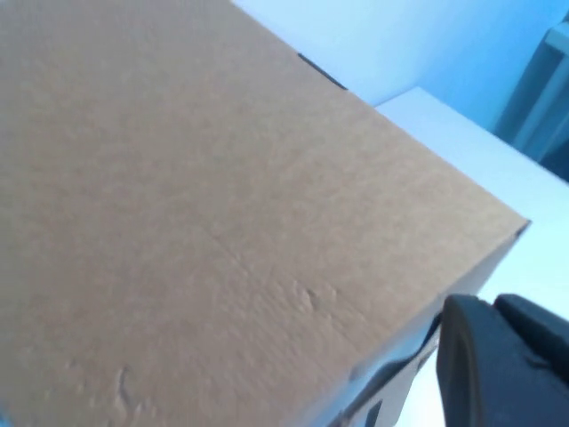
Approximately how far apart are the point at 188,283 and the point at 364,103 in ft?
0.597

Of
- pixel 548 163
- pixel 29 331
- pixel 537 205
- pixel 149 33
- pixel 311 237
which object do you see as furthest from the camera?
pixel 548 163

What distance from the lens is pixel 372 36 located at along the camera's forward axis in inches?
29.77

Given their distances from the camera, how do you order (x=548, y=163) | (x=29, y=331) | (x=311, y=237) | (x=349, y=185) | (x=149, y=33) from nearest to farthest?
(x=29, y=331)
(x=311, y=237)
(x=349, y=185)
(x=149, y=33)
(x=548, y=163)

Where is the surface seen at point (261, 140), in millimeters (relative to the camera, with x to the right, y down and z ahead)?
(-11, -46, 320)

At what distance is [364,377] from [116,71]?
0.232m

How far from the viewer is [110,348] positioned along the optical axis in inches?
8.92

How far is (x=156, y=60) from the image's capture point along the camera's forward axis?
0.351 meters

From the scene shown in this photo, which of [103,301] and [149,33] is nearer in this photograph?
[103,301]

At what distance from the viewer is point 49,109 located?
30.5 centimetres

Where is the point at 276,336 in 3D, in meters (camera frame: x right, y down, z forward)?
(-0.002, 0.053, 0.242)

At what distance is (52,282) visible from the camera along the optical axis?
0.240 metres

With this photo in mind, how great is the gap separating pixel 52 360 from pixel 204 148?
0.459 ft

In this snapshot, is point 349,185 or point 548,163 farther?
point 548,163

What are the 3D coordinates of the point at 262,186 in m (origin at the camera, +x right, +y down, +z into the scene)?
(-0.010, -0.018, 0.297)

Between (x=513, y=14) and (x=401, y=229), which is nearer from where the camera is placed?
(x=401, y=229)

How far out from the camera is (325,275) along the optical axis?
0.268 metres

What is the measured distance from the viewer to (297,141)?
1.067ft

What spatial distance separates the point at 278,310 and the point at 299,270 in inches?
0.99

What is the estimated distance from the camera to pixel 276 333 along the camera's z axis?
0.243m

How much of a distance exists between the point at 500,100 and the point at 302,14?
0.720 metres

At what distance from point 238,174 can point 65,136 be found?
9.5 cm

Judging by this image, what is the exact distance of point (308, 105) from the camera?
34.9cm
